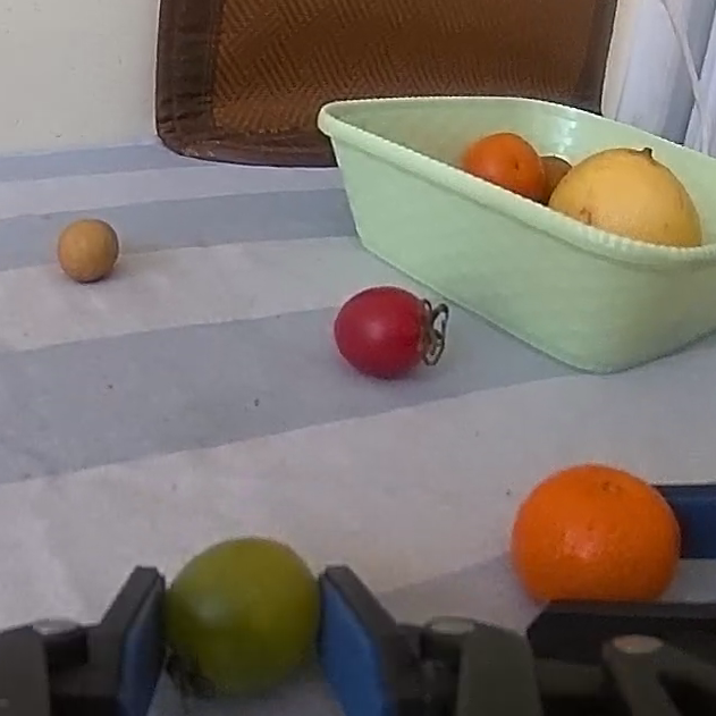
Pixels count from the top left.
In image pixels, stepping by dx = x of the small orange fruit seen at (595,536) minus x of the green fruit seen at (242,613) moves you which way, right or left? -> right
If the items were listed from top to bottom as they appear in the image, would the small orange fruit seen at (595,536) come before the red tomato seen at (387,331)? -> no
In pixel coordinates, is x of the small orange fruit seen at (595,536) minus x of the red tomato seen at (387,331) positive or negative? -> positive
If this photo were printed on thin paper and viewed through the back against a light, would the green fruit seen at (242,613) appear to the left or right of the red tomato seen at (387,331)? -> right
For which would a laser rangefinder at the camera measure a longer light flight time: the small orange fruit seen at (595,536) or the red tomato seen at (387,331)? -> the red tomato
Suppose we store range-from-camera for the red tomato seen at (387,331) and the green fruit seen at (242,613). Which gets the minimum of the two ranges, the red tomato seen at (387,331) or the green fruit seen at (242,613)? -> the green fruit
